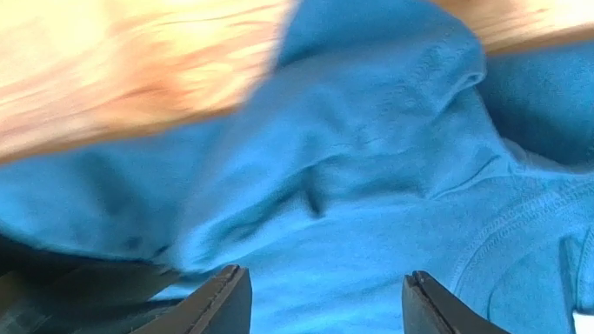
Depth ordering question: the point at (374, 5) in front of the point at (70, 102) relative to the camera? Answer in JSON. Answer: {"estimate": true}
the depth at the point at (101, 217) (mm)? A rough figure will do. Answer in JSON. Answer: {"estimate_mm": 341}
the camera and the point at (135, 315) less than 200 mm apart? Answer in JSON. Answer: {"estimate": false}
